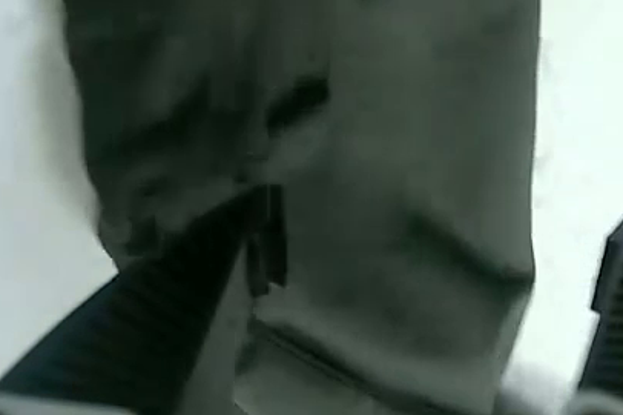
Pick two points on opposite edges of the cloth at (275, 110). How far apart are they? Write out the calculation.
Physical size ≈ 14.7 cm
Edges: (83, 113), (535, 108)
Apparent size = sqrt((535 - 83)^2 + (113 - 108)^2) = 452 px
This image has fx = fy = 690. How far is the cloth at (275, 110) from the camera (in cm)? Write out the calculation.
Depth = focal length * physical size / apparent size = 690 * 14.7 / 452 = 22.4 cm
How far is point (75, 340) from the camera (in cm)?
9.0
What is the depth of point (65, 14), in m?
0.211
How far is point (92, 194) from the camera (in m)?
0.228
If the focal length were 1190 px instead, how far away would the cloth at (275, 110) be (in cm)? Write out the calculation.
Depth = focal length * physical size / apparent size = 1190 * 14.7 / 452 = 38.7 cm
